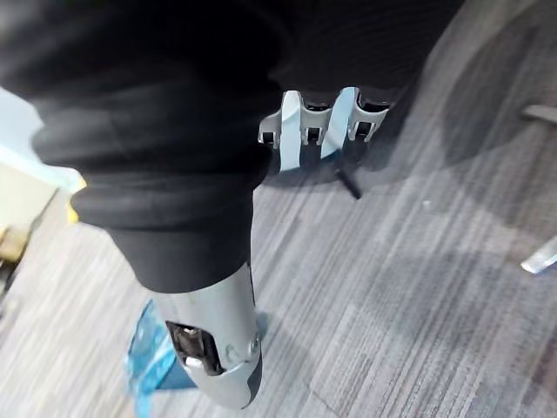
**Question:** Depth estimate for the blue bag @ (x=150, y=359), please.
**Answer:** Approximately 64.1 cm

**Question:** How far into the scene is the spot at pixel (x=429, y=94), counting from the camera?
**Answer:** Approximately 64.8 cm

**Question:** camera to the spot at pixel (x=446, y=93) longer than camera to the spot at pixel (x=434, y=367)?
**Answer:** Yes

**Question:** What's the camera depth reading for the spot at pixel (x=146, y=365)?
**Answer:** Approximately 64.0 cm

